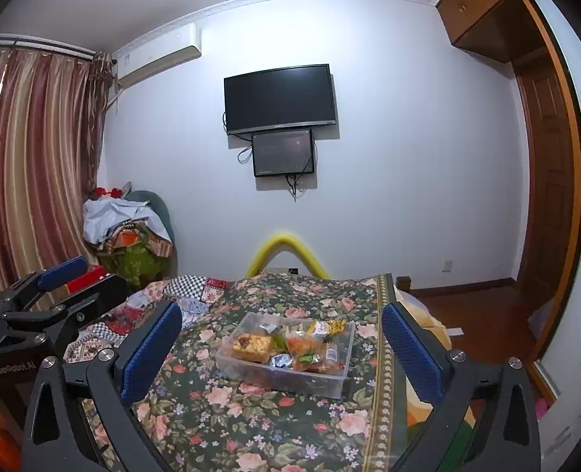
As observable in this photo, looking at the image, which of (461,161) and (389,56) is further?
(461,161)

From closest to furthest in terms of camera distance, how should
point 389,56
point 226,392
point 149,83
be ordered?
point 226,392 < point 389,56 < point 149,83

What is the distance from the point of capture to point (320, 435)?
0.915 feet

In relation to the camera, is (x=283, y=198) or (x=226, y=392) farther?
(x=283, y=198)

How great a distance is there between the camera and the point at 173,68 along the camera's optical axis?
56.19 inches

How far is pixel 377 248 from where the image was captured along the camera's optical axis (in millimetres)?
1605

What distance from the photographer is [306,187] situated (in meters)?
1.561

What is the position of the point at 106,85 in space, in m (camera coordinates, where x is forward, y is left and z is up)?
(1.387, 1.686, 1.419)

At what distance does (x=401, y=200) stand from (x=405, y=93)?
76.7cm

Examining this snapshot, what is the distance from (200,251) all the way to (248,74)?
53.91 inches

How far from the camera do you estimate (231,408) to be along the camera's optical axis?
0.345 metres

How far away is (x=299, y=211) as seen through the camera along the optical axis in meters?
1.610

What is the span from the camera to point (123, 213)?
143.5cm

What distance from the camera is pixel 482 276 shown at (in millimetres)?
1552

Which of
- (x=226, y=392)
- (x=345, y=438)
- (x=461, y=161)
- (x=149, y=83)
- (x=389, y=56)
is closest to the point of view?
(x=345, y=438)

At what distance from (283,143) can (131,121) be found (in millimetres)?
1423

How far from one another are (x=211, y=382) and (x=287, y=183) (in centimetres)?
133.4

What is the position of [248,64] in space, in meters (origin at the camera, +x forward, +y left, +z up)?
(1.372, 0.283, 1.231)

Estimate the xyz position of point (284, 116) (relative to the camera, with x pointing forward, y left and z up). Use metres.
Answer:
(1.389, 0.032, 0.757)

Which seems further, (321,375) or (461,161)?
(461,161)

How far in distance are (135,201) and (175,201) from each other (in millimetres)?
365

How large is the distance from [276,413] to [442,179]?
1.697 m

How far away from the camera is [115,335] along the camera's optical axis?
73.8 centimetres
